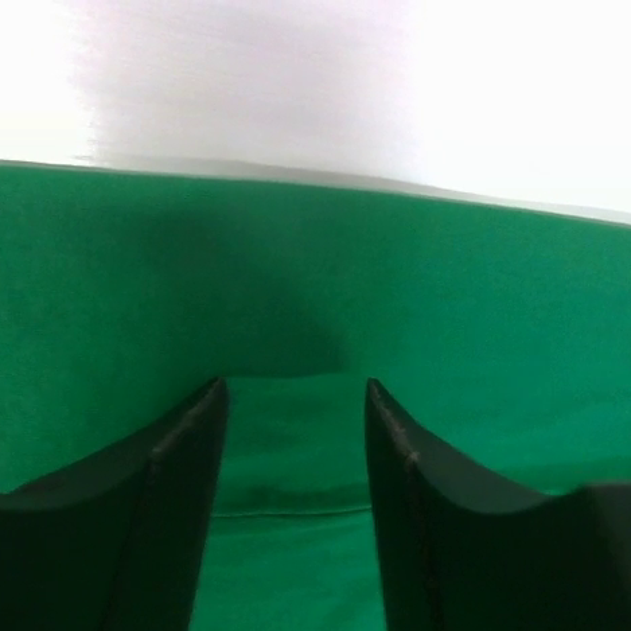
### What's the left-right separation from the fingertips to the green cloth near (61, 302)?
It's 0.058 m to the left.

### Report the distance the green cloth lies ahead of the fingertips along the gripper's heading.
Roughly 0.007 m.

